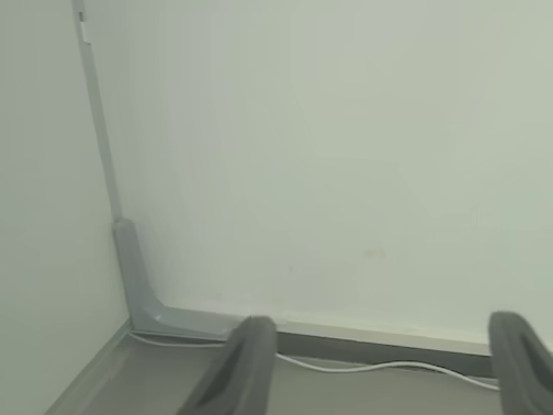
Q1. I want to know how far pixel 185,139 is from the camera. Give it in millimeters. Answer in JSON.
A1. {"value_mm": 791}

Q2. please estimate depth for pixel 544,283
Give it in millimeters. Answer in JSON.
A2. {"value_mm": 729}

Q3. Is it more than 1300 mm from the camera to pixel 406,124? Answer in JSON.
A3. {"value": false}

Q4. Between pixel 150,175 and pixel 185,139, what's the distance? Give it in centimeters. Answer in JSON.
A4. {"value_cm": 8}

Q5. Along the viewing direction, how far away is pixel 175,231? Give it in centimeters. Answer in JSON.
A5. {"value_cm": 86}

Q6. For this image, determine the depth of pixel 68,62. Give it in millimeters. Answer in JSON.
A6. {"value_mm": 721}

